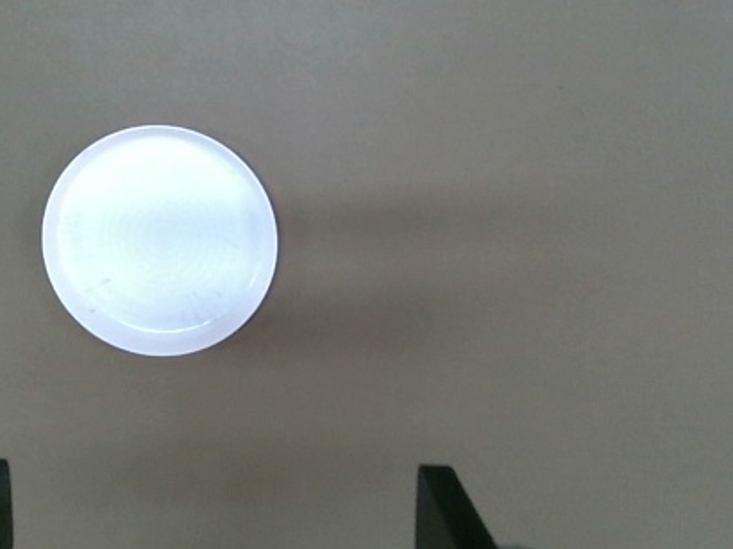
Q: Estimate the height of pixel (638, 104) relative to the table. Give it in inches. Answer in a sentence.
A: It's 0.0 inches up.
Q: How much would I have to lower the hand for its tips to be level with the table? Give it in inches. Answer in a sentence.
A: I'd estimate 15.4 inches.
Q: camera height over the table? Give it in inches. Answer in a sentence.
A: The camera is at 21.4 inches.
